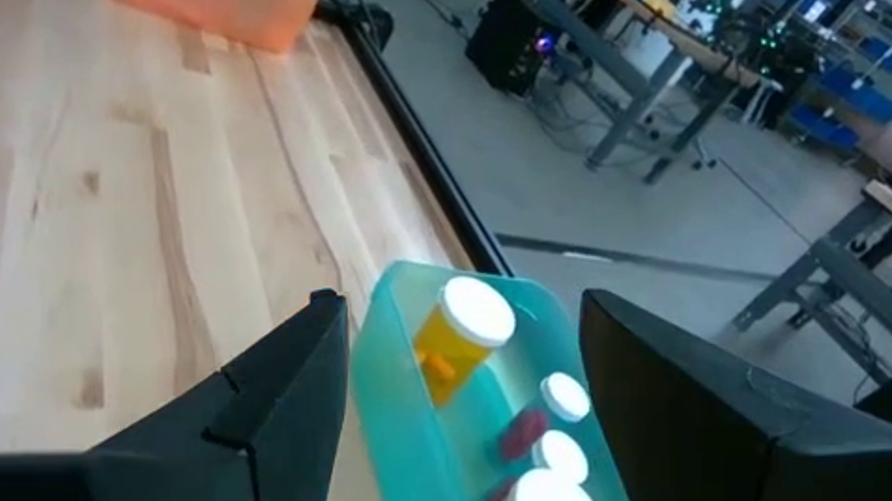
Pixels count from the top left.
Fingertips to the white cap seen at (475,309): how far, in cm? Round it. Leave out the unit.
23
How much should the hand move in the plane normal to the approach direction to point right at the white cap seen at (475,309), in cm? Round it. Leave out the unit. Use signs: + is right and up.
2, -11
